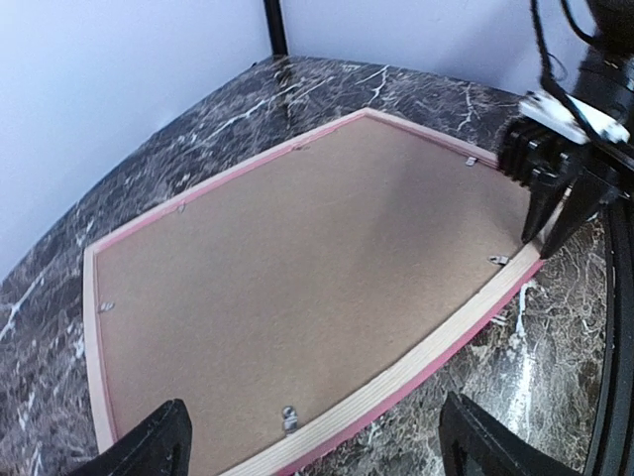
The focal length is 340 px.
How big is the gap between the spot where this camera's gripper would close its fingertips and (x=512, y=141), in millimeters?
138

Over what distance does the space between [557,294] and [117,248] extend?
19.01 inches

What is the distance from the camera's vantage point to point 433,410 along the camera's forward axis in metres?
0.22

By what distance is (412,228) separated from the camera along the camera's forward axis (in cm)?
30.5

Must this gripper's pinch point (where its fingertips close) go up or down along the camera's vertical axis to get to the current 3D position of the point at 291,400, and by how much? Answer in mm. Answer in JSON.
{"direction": "down", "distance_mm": 56}

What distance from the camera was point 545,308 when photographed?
256mm

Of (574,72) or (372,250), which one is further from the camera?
(574,72)

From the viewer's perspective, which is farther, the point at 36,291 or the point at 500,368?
the point at 36,291

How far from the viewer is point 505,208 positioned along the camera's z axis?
30.0 centimetres

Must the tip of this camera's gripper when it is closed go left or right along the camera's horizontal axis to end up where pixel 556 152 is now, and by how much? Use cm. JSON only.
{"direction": "right", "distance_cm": 10.5}

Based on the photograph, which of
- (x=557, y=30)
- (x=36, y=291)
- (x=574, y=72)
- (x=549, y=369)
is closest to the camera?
(x=549, y=369)

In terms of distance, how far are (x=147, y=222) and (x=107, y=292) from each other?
0.10 metres

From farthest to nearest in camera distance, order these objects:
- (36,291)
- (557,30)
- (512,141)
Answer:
(557,30), (36,291), (512,141)

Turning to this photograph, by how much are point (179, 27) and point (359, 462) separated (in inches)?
28.30

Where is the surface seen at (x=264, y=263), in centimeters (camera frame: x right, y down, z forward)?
(-4.1, 2.2, 30.8)

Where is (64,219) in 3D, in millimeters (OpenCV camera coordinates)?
(-378, -30, 433)

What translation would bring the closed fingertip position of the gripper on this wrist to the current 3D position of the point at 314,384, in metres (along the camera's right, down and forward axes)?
(0.002, 0.046, 0.129)

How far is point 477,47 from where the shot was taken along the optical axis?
0.55 meters

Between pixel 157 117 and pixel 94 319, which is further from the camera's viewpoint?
pixel 157 117

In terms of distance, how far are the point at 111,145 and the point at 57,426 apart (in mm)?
457

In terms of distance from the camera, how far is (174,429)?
0.264 ft

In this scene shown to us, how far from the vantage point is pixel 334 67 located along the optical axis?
25.15 inches

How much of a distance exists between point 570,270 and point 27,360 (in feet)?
1.97

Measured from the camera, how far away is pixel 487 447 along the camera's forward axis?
62mm

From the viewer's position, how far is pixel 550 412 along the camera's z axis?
198 millimetres

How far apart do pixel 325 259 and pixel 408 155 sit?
0.606ft

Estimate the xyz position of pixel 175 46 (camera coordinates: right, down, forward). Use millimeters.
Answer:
(-256, -372, 549)
